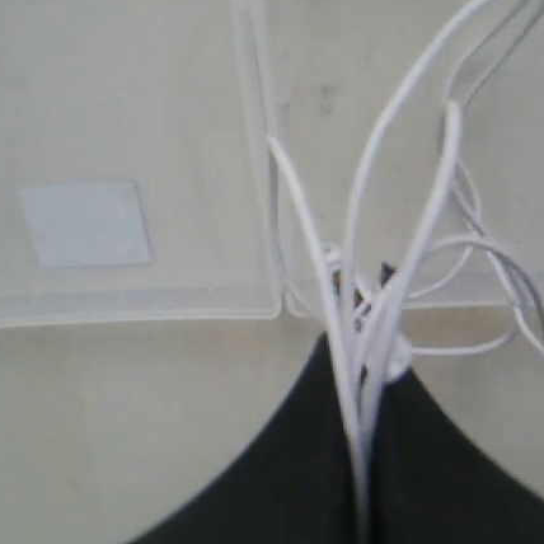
How wide is the sticker, for grasping purposes? 3.1 cm
What's the camera's distance to the sticker? 17.2 cm
